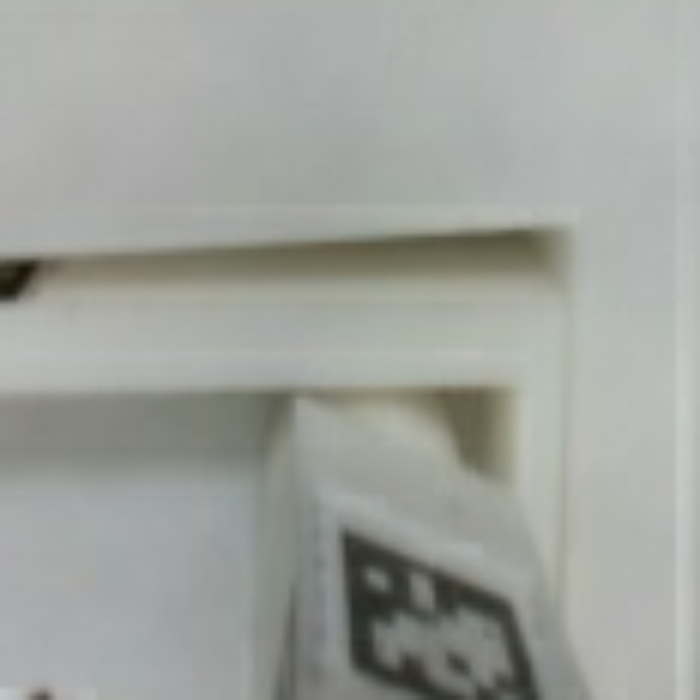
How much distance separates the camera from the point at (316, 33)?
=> 115 mm
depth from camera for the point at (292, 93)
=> 116 mm
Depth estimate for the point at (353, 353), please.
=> 121 mm
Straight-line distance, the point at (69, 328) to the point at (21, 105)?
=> 16 mm
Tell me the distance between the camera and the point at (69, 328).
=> 118 mm
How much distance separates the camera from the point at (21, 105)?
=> 114 mm
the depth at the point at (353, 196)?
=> 118 mm
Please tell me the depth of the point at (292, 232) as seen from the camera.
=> 118 mm
